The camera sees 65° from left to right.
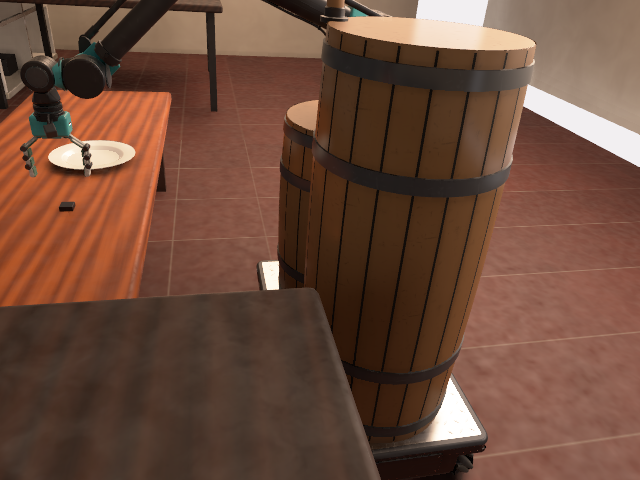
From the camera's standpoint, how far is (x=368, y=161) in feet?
2.747

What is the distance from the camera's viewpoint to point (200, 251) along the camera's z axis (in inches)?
83.07

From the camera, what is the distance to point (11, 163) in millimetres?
1580

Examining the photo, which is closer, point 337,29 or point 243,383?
point 243,383

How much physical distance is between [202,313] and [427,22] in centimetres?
73.0

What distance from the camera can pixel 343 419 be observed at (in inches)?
19.29

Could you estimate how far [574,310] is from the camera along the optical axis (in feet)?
6.351

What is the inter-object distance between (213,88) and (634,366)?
3147 mm

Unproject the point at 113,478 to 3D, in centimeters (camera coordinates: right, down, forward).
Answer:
(-17.2, 19.8, 42.1)

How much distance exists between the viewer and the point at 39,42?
4850 mm

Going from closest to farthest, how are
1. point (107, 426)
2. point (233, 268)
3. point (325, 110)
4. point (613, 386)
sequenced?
point (107, 426) → point (325, 110) → point (613, 386) → point (233, 268)

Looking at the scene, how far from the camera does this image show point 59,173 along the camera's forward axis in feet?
5.058

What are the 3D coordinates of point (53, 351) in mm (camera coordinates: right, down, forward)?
(-285, 119, 541)

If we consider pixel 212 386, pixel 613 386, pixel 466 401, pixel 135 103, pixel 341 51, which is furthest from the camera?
pixel 135 103

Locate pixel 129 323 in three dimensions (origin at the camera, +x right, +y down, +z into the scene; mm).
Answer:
(-221, 97, 588)

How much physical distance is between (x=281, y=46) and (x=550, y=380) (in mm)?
5078

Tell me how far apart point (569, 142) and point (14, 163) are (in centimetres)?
360.6

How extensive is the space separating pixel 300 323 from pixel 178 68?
489.6cm

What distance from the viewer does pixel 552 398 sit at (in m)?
1.535

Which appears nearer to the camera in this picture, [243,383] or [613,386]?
[243,383]

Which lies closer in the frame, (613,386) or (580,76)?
(613,386)

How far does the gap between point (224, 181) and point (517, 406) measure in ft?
6.044

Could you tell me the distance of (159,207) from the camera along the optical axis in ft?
7.947
